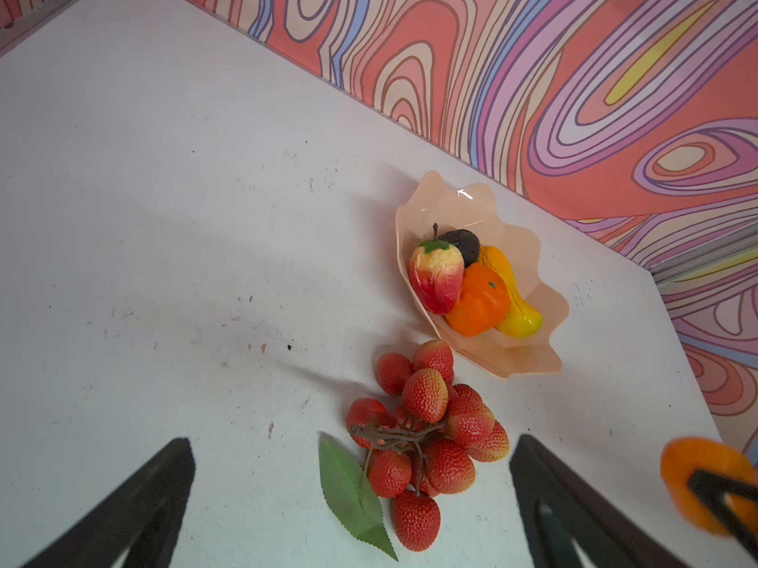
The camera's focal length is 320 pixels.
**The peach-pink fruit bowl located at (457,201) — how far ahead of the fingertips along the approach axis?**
The peach-pink fruit bowl located at (457,201) is 0.37 meters ahead.

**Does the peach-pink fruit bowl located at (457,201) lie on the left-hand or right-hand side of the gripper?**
Right, as far as I can tell.

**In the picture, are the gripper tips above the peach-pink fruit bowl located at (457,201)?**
No.

